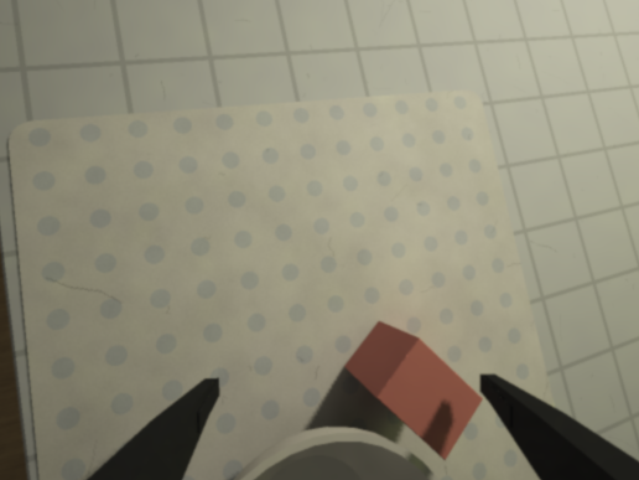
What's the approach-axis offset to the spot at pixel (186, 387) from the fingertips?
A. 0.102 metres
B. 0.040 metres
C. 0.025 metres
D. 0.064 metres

C. 0.025 metres

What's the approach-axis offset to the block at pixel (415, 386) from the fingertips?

0.007 metres

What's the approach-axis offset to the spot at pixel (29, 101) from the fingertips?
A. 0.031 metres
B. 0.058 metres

A. 0.031 metres

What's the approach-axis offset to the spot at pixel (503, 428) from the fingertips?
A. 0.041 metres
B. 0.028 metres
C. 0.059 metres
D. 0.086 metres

C. 0.059 metres

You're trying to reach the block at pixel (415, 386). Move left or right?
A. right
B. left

A. right

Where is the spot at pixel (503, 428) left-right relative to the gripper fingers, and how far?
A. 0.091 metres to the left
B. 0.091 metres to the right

B. 0.091 metres to the right

